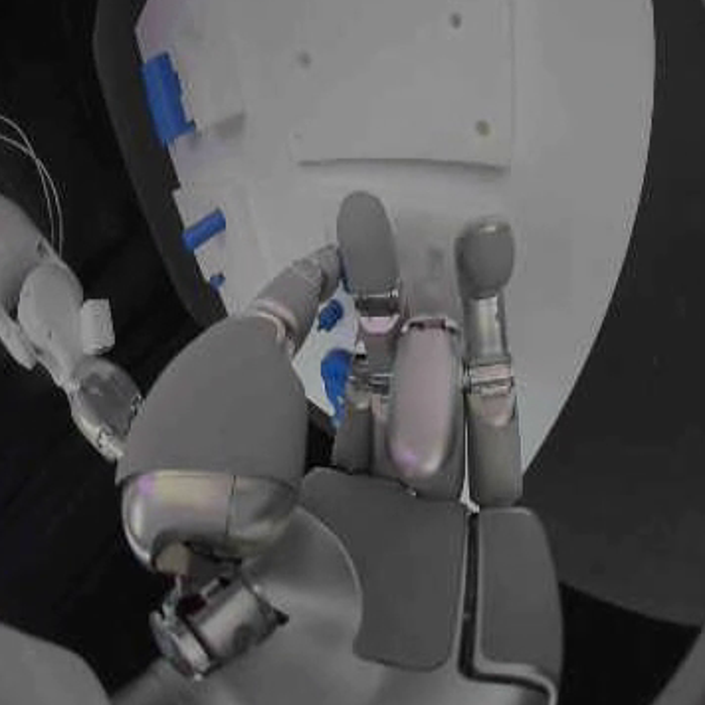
**Along the viewing direction, how far away is the spot at (270, 210)?**
~178 mm

**In terms of distance from the camera, does the spot at (389, 28) exceed the spot at (185, 72)?**
Nope

**Estimate the camera's range to the spot at (494, 153).**
~77 mm

**Looking at this photo, what's the depth of the spot at (206, 115)?**
~129 mm

